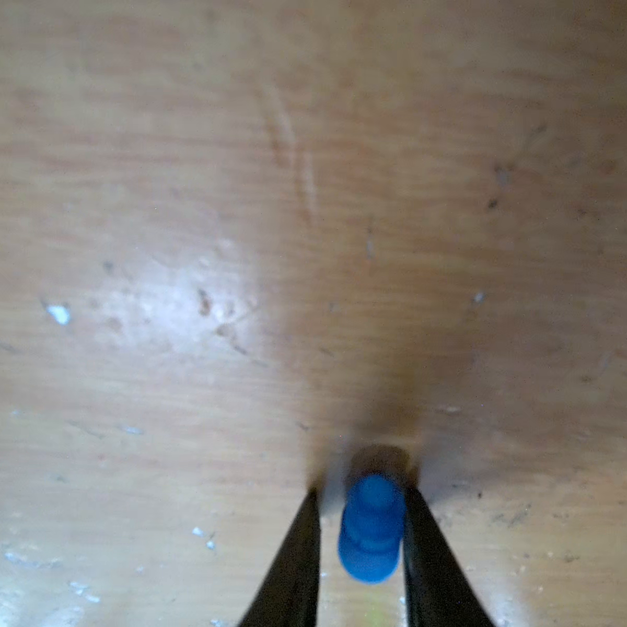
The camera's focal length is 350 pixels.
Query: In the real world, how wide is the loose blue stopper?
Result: 0.014 meters
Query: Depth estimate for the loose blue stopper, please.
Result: 0.075 meters
